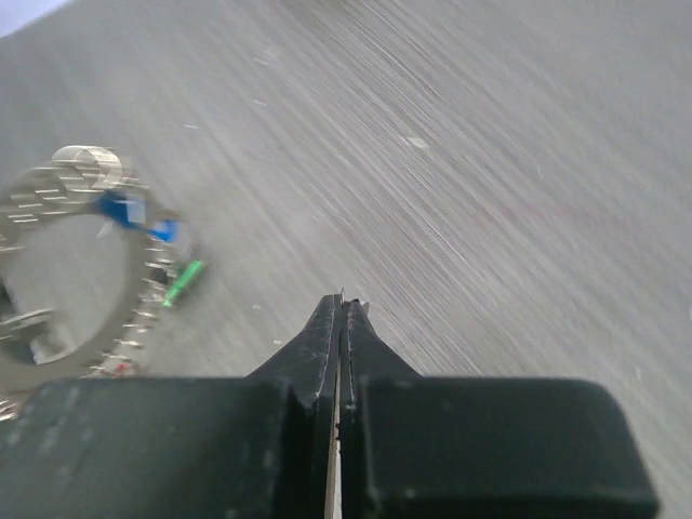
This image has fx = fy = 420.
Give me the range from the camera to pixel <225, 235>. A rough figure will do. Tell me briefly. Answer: It's about 37 centimetres away.
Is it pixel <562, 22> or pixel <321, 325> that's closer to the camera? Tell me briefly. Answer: Pretty sure it's pixel <321, 325>.
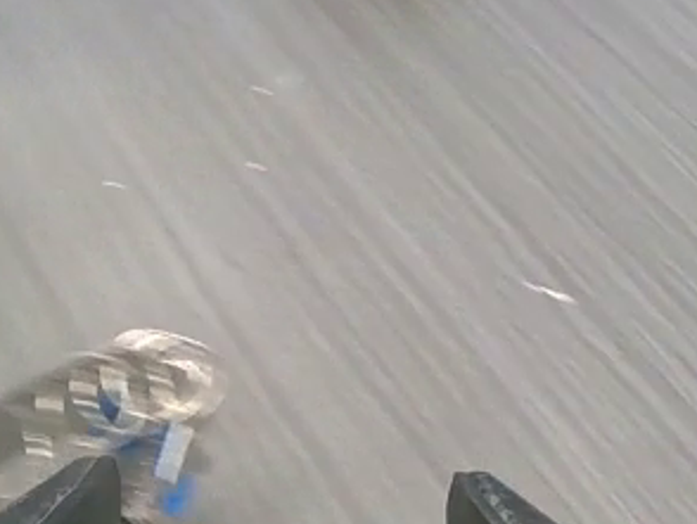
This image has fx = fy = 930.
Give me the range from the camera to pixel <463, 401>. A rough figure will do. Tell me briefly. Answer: It's about 41 centimetres away.
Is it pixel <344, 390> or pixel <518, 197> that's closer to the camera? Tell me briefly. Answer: Pretty sure it's pixel <344, 390>.
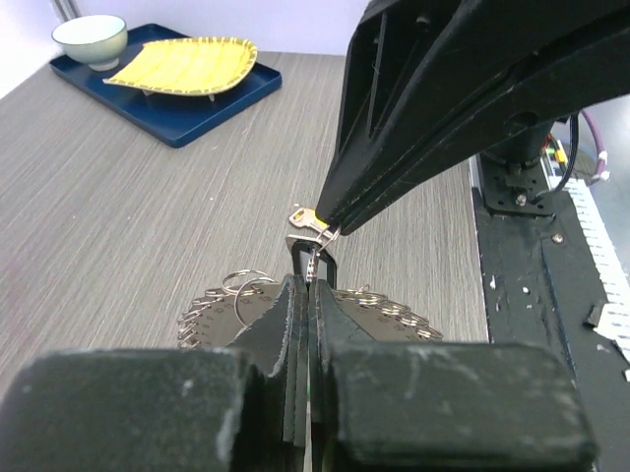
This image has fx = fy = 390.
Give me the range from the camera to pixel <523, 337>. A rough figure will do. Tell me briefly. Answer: It's about 32 centimetres away.
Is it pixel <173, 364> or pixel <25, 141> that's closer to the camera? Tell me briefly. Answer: Pretty sure it's pixel <173, 364>.
